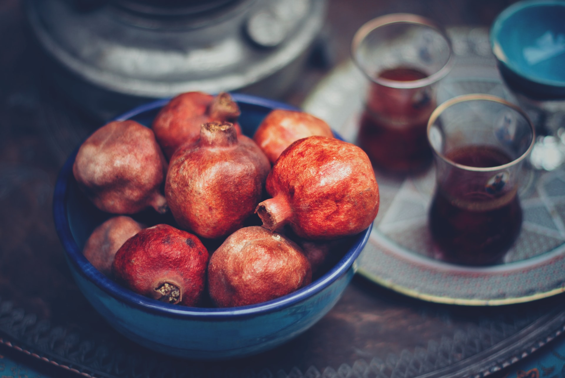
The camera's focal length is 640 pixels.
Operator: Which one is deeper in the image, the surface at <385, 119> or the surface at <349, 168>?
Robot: surface at <385, 119>
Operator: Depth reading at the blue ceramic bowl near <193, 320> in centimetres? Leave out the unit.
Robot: 33.6
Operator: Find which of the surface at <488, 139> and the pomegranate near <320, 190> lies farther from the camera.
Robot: surface at <488, 139>
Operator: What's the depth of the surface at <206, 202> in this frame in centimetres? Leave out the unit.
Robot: 34.7
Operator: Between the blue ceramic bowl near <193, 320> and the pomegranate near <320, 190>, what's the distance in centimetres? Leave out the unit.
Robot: 9.5
